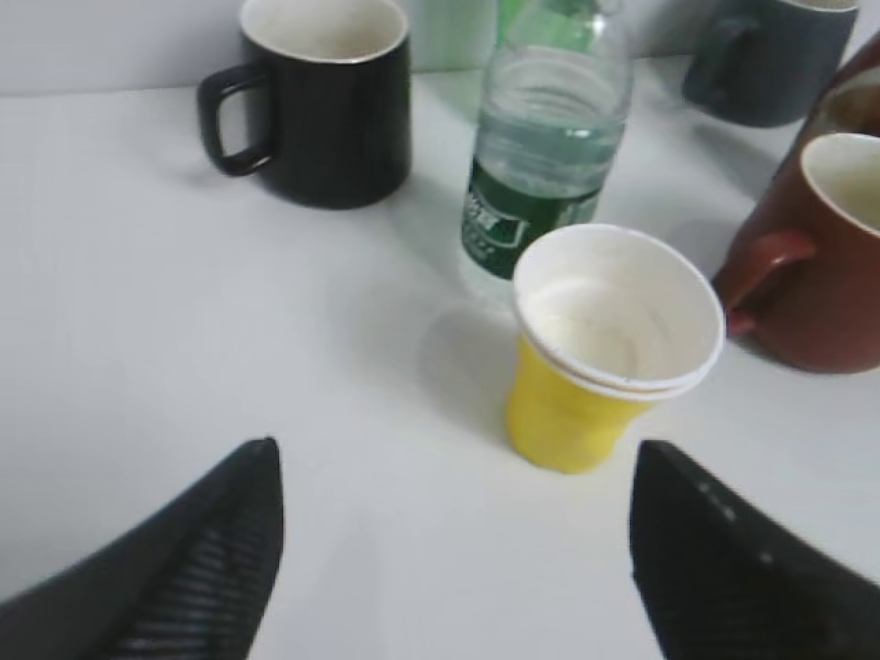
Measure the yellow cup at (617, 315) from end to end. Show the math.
True size ≈ 8.7 cm
Edges: (611, 452), (622, 228)
Size in the image = √((622 − 611)² + (452 − 228)²) = 224 px
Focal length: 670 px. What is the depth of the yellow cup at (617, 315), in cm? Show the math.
Depth = focal length × true size / size in the image = 670 × 8.7 / 224 = 26.0 cm
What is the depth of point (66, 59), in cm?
39.4
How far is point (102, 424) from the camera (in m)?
0.267
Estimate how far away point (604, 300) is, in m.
0.260
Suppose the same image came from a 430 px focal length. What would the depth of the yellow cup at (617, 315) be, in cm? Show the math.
Depth = focal length × true size / size in the image = 430 × 8.7 / 224 = 16.7 cm
